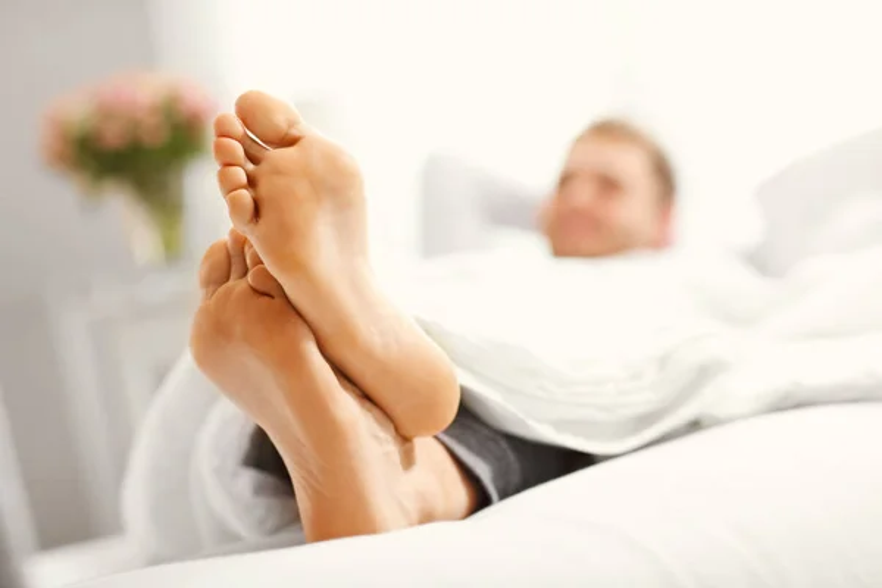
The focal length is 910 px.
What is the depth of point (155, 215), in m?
1.707
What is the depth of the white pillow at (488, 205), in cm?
141.7
